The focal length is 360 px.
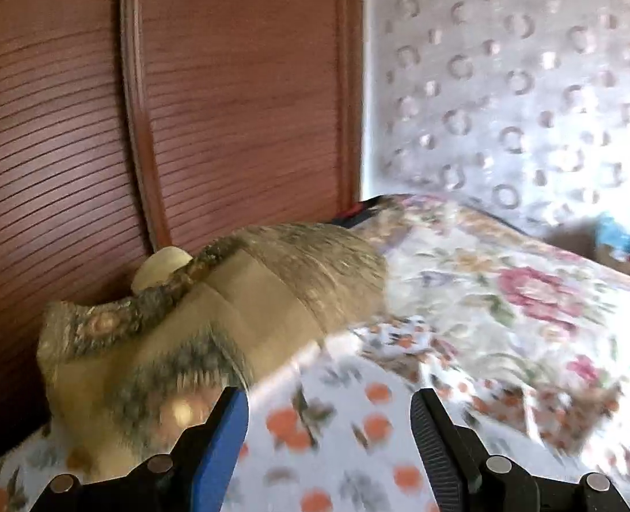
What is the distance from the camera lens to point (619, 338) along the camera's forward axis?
643mm

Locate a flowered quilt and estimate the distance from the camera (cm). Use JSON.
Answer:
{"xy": [532, 287], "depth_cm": 84.7}

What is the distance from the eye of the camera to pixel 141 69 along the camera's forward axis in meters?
0.574

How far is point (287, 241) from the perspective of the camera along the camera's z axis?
35.5 centimetres

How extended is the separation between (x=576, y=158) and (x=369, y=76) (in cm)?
119.2

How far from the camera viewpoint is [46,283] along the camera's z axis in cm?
55.5

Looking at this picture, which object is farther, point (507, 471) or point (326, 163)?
point (326, 163)

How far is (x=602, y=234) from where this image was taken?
50.81 inches

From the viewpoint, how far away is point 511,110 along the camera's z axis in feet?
4.808

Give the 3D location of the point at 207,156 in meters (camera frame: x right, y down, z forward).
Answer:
(-0.242, -0.231, 0.771)

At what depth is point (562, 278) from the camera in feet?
2.884

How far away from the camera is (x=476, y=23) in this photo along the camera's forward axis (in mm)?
1377

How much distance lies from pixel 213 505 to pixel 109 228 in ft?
2.317

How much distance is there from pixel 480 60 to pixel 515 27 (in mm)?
269

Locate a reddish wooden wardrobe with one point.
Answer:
(43, 116)

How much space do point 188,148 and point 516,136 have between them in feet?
4.967

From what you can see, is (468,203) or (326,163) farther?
(468,203)

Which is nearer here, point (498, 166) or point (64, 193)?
point (64, 193)

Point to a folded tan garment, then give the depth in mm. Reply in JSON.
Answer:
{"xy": [217, 328], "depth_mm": 264}

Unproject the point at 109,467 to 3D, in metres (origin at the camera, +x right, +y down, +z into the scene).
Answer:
(-0.144, 0.137, 0.183)
